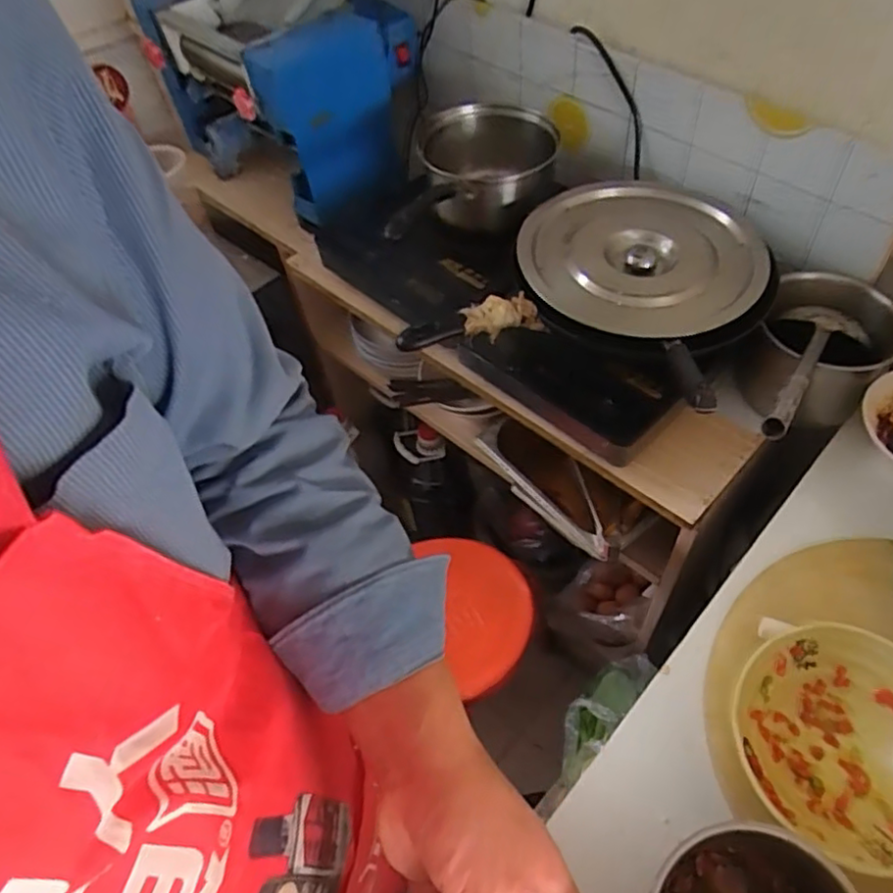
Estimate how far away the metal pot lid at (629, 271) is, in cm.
79.0
